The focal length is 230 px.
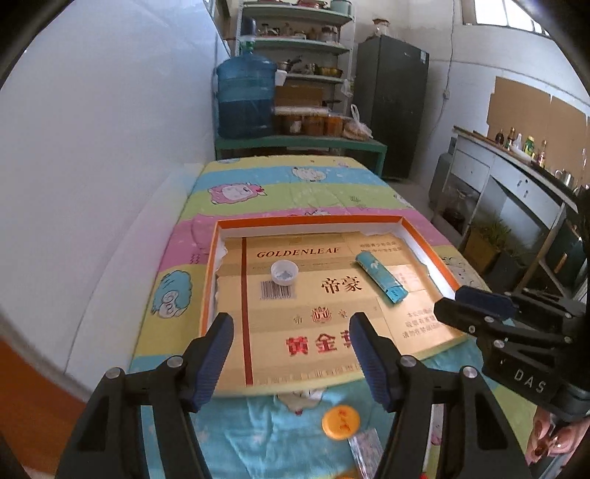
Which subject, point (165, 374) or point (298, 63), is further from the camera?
point (298, 63)

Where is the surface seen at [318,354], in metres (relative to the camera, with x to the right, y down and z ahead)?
(0.024, 0.091, 0.197)

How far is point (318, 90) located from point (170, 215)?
98.1 centimetres

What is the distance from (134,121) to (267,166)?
1.421 feet

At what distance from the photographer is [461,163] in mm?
1041

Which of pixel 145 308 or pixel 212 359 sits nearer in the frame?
pixel 212 359

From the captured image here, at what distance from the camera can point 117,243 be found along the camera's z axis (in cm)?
18.4

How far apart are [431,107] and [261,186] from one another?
7.358 ft

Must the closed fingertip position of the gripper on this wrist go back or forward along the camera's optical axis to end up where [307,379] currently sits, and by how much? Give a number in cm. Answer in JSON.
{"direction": "forward", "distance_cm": 4.8}

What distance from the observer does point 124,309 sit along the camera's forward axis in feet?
0.60

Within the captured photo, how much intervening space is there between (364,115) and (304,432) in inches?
86.04

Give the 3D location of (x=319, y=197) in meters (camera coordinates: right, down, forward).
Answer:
(0.055, -0.121, 0.446)

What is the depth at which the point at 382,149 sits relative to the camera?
3.127 ft

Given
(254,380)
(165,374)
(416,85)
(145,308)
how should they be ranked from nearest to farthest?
(165,374) < (254,380) < (145,308) < (416,85)

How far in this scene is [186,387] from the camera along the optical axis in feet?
0.21

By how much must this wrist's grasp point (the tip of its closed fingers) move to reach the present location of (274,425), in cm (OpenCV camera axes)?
(-1.4, 10.1, 1.4)

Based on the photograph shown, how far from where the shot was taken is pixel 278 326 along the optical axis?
216 millimetres

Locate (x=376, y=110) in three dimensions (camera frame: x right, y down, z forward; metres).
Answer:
(0.727, -1.272, 1.570)

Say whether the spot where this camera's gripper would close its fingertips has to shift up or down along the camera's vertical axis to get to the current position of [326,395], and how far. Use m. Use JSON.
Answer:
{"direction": "down", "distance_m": 0.084}

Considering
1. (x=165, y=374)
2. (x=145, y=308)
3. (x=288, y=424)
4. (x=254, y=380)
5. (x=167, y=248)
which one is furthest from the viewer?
(x=167, y=248)

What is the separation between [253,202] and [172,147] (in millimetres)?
196

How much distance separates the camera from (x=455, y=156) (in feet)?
3.51

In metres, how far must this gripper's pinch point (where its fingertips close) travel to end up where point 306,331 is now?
0.09

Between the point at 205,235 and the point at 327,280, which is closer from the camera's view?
the point at 327,280

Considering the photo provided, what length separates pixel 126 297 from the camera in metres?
0.19

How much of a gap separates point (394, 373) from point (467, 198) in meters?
1.64

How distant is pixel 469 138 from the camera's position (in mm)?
888
